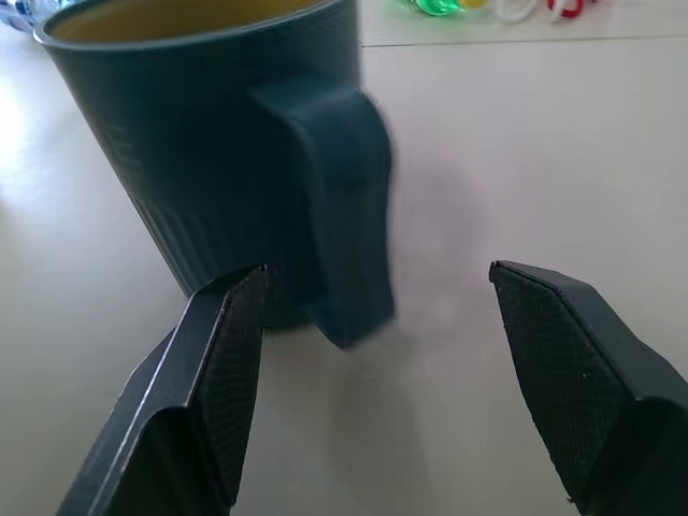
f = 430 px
Quick one: depth of the point at (x=435, y=495)?

Depth: 99 millimeters.

Need depth of the point at (x=299, y=111) from the camera.

Approximately 78 millimeters.

How far away from the viewer does the point at (x=197, y=213) sit?

105 millimeters from the camera.

What is the depth value of the point at (x=627, y=338)?

64 millimeters from the camera.

I need the actual distance from the point at (x=299, y=111) to the point at (x=596, y=426), not the on-screen one.

71 millimeters or so.

Determine the distance from the point at (x=197, y=213) to the point at (x=283, y=53).

I get 44 millimeters.

